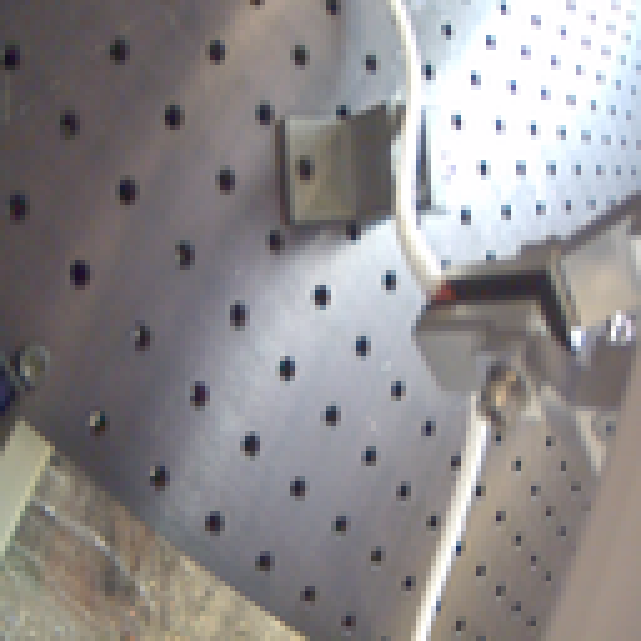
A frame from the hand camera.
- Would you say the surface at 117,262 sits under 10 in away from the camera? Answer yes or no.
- Yes
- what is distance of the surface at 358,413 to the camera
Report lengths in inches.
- Around 8.3 in
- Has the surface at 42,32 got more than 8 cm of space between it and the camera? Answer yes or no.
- Yes
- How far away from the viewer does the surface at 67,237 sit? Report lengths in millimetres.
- Around 144 mm
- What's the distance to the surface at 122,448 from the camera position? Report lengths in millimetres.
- Around 156 mm
